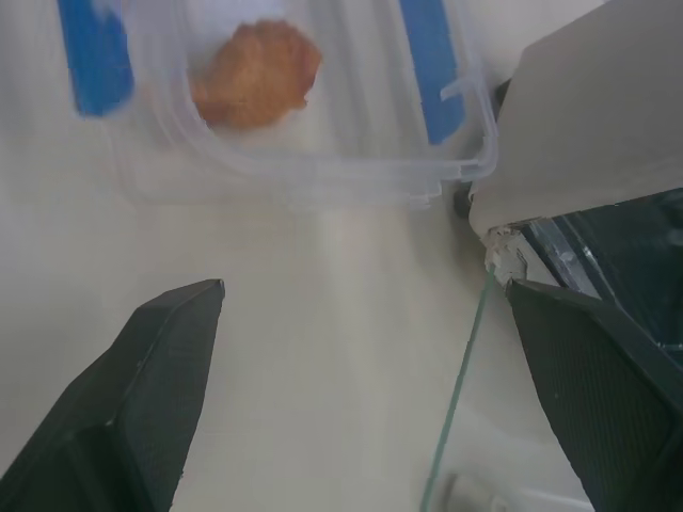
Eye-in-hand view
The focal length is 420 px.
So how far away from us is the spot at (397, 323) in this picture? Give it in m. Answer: 0.190 m
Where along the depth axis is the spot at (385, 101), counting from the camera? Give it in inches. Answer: 8.3 in
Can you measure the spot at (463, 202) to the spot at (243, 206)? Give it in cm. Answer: 12.3 cm
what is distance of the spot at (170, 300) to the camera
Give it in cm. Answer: 7.8 cm
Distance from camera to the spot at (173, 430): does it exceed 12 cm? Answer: No
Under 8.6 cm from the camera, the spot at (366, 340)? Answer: No
